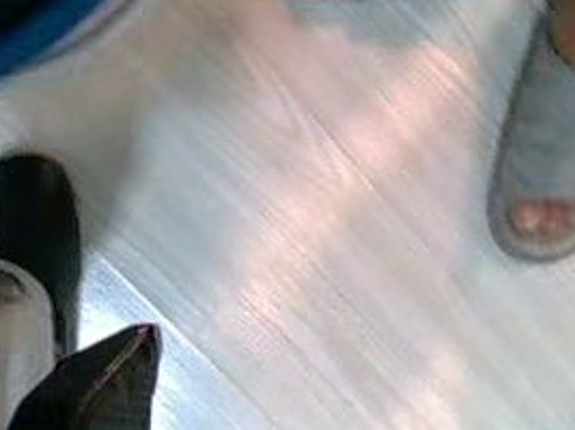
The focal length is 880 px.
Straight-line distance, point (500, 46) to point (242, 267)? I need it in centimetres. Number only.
25
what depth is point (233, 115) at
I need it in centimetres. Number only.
62
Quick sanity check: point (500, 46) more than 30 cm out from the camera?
Yes.
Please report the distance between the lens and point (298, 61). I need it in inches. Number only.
24
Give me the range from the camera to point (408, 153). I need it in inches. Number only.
25
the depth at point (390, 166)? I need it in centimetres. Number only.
64
